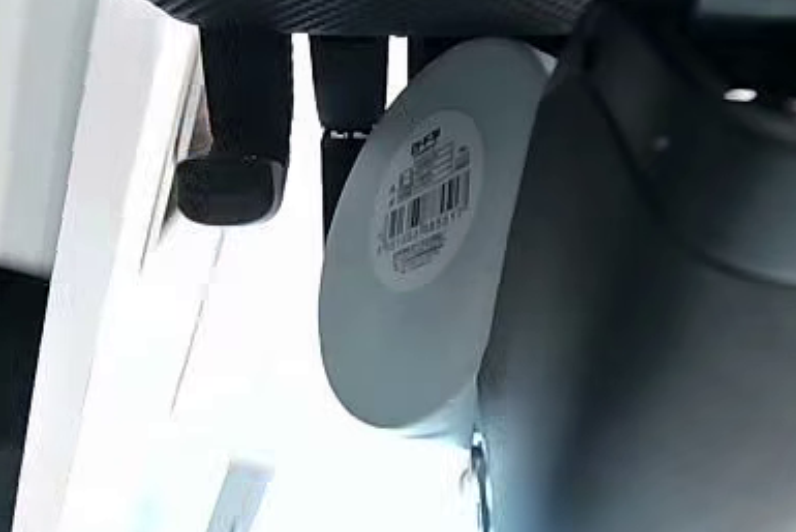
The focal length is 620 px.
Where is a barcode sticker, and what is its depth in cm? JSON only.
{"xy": [424, 230], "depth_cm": 9.7}
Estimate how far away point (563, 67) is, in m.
0.06
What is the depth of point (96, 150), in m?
0.41
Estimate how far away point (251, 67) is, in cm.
13.1
